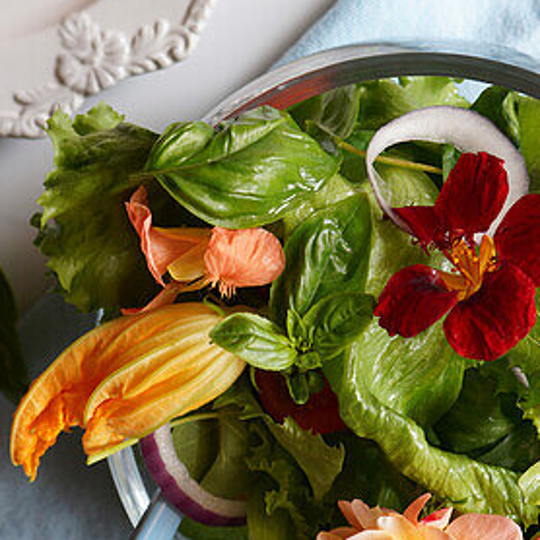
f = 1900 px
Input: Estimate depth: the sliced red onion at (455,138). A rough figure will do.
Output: Approx. 59 centimeters
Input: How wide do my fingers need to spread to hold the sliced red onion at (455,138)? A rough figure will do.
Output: Approx. 5 centimeters
